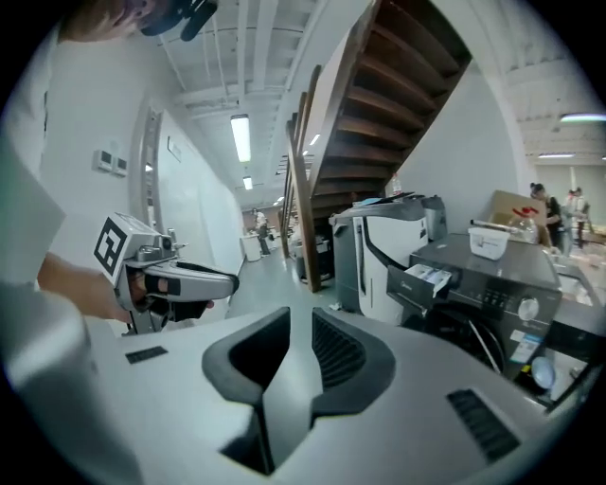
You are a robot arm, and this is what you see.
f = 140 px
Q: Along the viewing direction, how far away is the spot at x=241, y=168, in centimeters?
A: The spot at x=241, y=168 appears at a camera distance of 295.8 centimeters.
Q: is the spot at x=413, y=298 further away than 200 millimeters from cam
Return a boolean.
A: true
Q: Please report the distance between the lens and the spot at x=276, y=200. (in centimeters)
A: The estimated depth of the spot at x=276, y=200 from the camera is 359.2 centimeters.
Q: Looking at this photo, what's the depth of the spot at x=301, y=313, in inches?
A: The z-distance from the camera to the spot at x=301, y=313 is 61.1 inches.
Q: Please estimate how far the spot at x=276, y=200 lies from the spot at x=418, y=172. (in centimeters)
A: The distance from the spot at x=276, y=200 to the spot at x=418, y=172 is 308.3 centimeters.
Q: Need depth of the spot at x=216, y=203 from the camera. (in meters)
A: The spot at x=216, y=203 appears at a camera distance of 2.017 meters.
